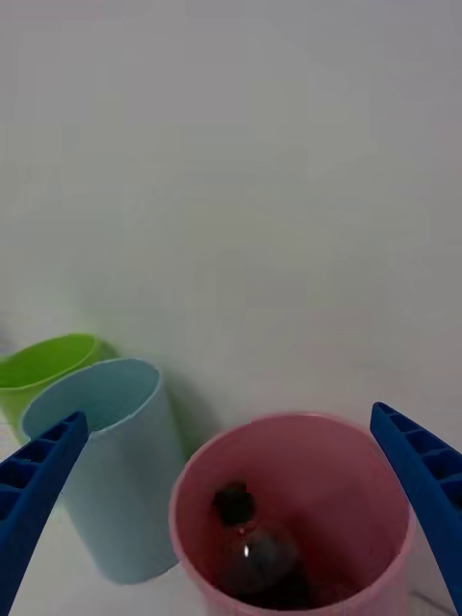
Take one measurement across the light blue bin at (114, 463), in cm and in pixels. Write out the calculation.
Real span ≈ 26.4 cm
Opposite edges: (75, 372), (175, 558)
Apparent span = √((175 − 75)² + (558 − 372)²) = 211 px
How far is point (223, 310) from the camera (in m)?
0.391
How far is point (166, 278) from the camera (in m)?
0.433
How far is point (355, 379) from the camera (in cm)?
32.0
